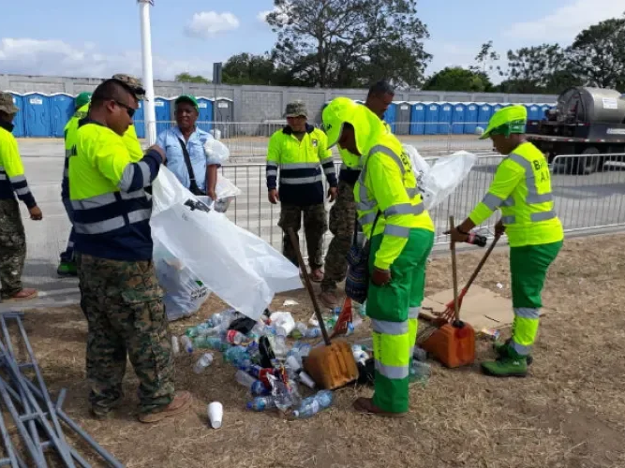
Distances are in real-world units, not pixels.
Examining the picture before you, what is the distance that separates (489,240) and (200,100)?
22578 millimetres

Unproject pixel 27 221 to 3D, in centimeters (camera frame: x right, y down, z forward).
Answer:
(-437, -19, 823)

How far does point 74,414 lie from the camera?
11.3 ft

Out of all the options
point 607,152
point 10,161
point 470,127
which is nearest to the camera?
point 10,161

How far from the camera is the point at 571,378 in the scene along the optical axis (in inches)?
161

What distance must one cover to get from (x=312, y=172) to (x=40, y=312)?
9.50ft

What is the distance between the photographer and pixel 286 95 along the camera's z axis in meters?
32.7

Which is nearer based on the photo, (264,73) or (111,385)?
(111,385)

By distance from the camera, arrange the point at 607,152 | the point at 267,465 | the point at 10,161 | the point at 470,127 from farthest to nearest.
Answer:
the point at 470,127 > the point at 607,152 > the point at 10,161 > the point at 267,465

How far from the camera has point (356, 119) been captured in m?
3.21

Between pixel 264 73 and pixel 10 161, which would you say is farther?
pixel 264 73

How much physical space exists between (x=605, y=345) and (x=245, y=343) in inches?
120

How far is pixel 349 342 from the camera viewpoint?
462 cm

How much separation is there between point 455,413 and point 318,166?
2.89 m

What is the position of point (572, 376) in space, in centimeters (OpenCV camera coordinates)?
(196, 107, 411)

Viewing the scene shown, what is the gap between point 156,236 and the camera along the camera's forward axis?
3575 millimetres

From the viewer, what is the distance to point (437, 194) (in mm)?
5277

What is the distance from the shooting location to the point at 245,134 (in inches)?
854

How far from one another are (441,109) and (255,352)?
107 feet

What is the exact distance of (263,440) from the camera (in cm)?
323

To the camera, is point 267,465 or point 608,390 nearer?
point 267,465

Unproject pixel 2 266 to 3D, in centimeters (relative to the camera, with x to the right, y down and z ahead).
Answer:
(-292, 30, 504)

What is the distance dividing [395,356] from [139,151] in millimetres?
1950
